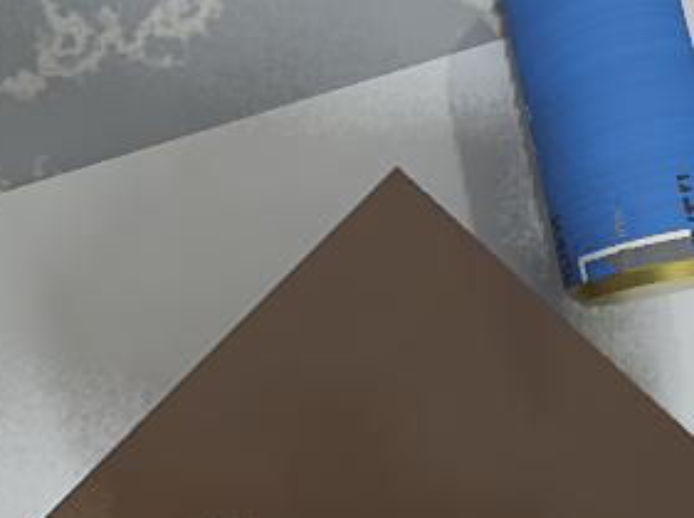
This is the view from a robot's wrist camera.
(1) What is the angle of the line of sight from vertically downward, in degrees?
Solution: 13°
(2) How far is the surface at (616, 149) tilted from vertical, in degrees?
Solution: 60°
